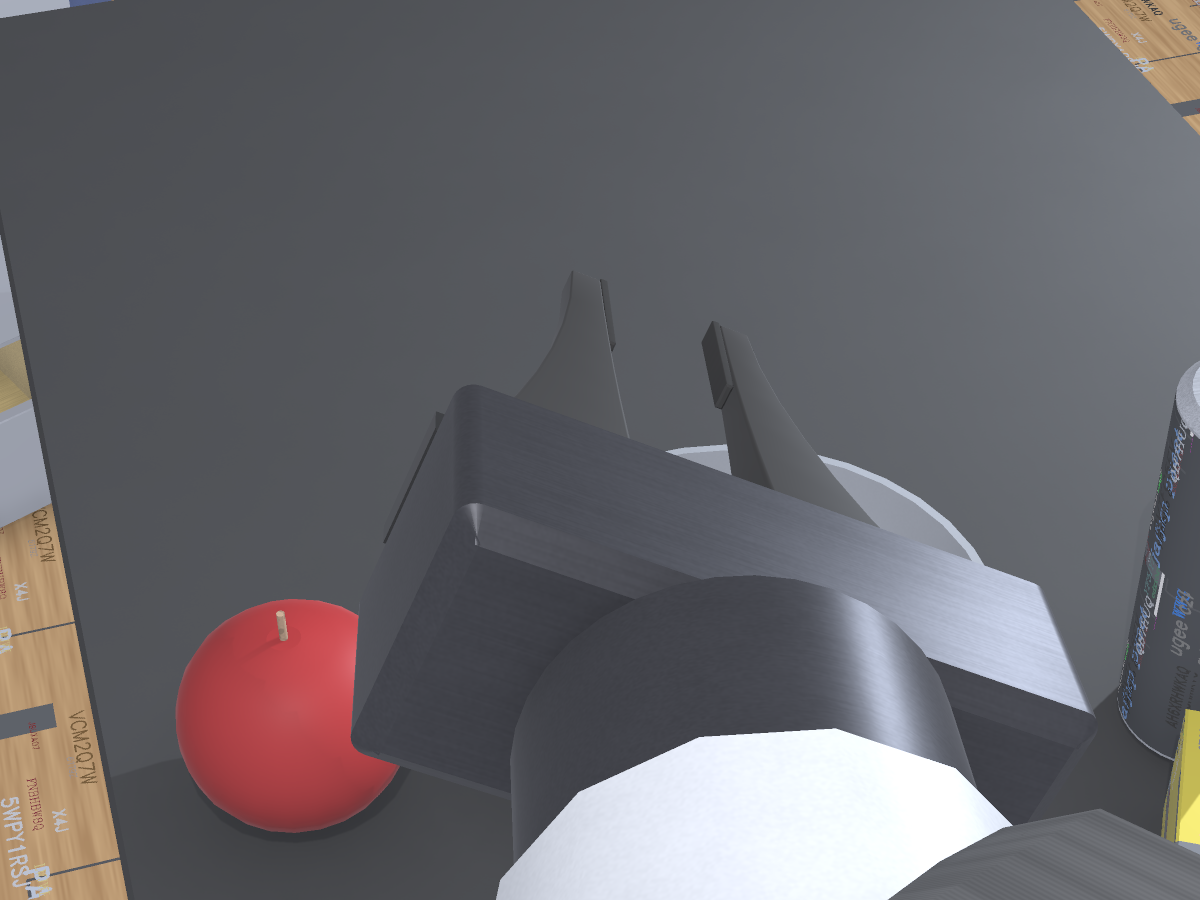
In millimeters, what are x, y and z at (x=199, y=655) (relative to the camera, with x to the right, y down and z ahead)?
(-121, 62, 692)

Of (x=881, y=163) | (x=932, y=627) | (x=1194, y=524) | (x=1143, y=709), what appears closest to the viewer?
(x=932, y=627)

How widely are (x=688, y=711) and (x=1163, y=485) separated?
1.419ft

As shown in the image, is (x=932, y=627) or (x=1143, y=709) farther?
(x=1143, y=709)

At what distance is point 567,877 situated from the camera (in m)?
0.256

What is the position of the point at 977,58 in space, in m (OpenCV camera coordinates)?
(0.174, -0.180, 1.057)

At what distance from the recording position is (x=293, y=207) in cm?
97.2

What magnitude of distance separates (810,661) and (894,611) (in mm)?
43

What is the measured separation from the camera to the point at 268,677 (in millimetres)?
673

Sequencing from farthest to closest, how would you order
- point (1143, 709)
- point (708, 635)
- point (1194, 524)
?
point (1143, 709) → point (1194, 524) → point (708, 635)

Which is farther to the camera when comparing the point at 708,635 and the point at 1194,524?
the point at 1194,524

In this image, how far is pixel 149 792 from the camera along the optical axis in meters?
0.725

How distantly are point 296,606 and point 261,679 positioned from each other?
3.2 cm

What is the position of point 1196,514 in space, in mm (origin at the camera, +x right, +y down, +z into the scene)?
(173, 19, 665)

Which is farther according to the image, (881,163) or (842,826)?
(881,163)

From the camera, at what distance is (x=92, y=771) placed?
64.97 inches

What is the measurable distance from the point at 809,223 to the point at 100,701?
0.369 meters

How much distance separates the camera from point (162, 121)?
3.361 feet

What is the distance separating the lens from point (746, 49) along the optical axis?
1066 mm

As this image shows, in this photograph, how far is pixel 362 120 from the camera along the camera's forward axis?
3.356 ft

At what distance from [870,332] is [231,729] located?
0.339 m

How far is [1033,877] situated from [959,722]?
9.3 cm

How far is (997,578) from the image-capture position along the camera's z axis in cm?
34.7
